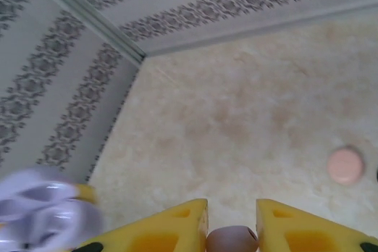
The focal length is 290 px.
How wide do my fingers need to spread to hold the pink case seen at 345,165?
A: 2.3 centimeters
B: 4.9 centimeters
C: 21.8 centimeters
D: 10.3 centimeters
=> B
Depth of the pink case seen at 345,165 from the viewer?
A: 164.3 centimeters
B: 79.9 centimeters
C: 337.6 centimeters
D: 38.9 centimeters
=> D
